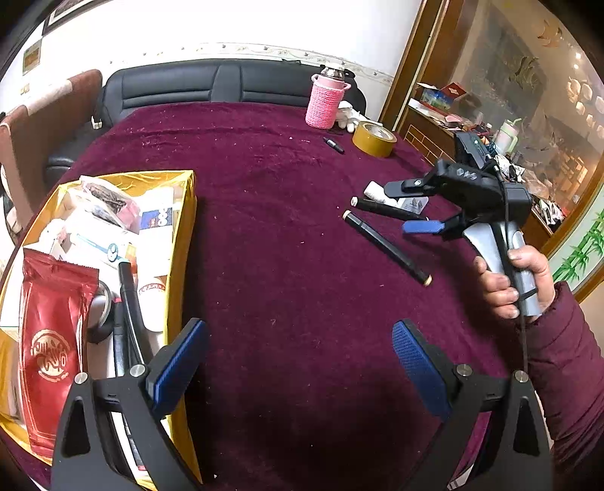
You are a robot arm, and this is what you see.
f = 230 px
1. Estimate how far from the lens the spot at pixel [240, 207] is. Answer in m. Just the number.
0.286
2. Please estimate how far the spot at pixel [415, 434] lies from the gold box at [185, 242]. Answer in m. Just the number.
0.290
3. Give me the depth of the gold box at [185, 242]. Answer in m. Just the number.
0.208
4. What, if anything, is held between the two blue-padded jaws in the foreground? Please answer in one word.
Nothing
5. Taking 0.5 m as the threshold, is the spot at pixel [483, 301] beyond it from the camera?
No
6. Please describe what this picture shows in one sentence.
A gripper with blue-padded jaws is positioned over a table covered with a dark purple cloth, with a yellow-edged box of assorted items on the left, several dark pen-like objects and a roll of tape on the cloth, and a person's hand holding another gripper device on the right.
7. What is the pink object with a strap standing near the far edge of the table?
A bottle in a pink sleeve
